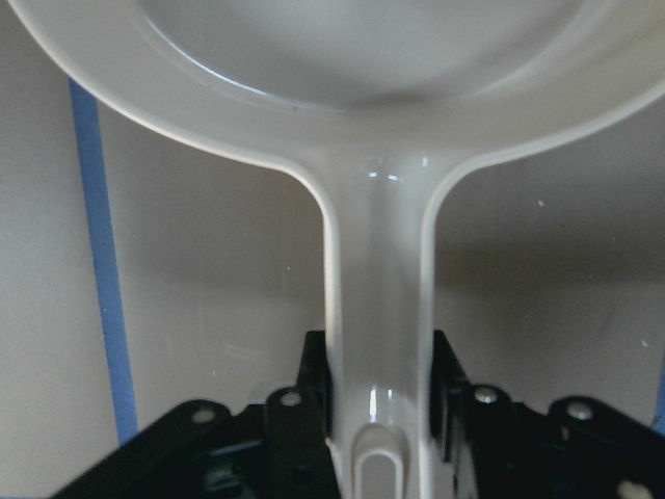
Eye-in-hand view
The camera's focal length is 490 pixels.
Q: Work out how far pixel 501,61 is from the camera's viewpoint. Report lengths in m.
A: Approximately 0.174 meters.
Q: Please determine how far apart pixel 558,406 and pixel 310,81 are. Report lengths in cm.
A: About 13.4 centimeters.
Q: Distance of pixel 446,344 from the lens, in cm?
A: 14.2 centimeters.
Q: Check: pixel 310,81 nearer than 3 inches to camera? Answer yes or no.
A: No
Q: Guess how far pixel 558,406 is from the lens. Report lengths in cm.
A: 10.5 centimeters from the camera.
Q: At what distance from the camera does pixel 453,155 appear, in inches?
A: Roughly 5.3 inches from the viewpoint.
